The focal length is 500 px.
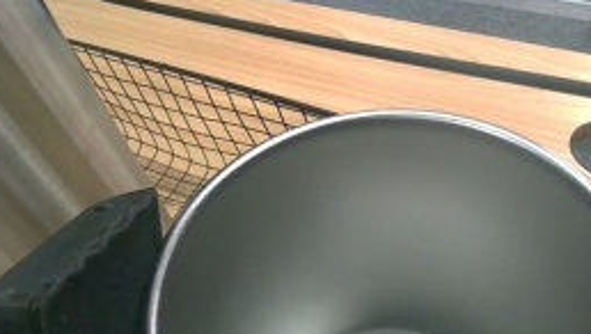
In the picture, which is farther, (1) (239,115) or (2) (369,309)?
(1) (239,115)

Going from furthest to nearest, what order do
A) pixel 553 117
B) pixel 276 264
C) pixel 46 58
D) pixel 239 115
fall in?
pixel 239 115 → pixel 553 117 → pixel 46 58 → pixel 276 264

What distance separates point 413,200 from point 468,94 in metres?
0.227

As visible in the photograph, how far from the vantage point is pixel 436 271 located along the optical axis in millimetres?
107

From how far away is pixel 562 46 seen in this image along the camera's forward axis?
132.1cm

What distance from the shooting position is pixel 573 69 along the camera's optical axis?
1.009ft

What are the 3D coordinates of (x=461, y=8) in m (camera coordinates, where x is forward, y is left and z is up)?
(1.539, -0.525, 0.502)

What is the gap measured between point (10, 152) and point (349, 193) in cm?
11.0

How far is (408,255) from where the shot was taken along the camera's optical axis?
10.8cm

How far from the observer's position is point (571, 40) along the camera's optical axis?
1.335 m

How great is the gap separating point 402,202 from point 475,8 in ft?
5.262

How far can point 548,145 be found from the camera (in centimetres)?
26.6

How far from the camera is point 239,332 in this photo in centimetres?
9.8

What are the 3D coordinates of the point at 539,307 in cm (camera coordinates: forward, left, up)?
(9.2, -4.8, -2.8)

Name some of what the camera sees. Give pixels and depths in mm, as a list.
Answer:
- upright steel cup (408, 287): 111 mm

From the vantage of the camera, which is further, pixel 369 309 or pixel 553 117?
pixel 553 117

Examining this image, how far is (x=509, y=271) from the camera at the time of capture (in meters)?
0.096

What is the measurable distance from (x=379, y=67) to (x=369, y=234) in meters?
0.251
